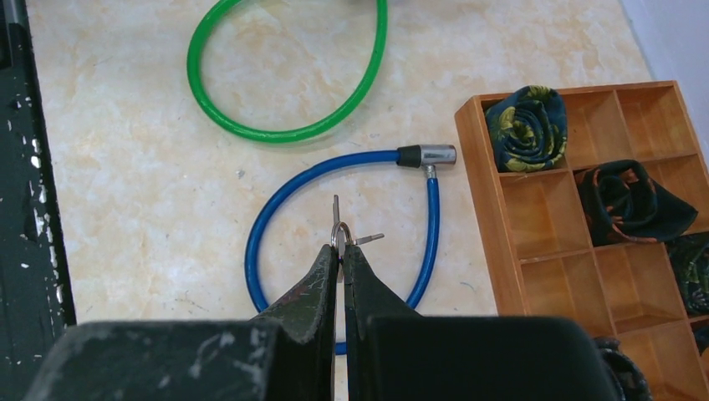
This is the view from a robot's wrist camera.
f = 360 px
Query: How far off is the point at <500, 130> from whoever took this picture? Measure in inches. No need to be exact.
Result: 14
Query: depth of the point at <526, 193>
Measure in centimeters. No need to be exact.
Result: 40
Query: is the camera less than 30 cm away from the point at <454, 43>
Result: No
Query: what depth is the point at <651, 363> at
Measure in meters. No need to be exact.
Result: 0.39
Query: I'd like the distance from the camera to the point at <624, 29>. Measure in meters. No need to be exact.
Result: 0.48
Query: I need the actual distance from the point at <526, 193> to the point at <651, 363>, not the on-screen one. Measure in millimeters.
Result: 228
